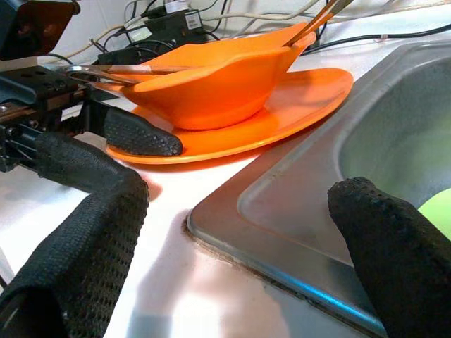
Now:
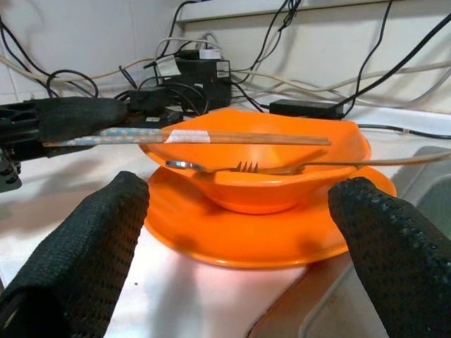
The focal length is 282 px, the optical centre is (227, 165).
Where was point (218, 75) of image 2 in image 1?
[190, 27]
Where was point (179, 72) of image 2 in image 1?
[150, 33]
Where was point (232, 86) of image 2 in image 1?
[207, 36]
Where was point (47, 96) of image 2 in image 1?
hidden
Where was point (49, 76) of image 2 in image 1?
hidden
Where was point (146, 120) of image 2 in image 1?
hidden
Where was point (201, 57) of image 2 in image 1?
[168, 11]
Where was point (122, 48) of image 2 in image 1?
[90, 21]
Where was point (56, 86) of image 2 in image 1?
hidden
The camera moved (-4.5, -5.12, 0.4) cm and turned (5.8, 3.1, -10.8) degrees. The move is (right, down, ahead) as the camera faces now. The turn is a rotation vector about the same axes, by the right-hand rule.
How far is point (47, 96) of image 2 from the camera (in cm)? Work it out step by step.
In image 1: hidden, so can't triangulate
Depth ~ 58.2 cm
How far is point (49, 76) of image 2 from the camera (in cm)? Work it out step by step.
In image 1: hidden, so can't triangulate
Depth ~ 56.7 cm
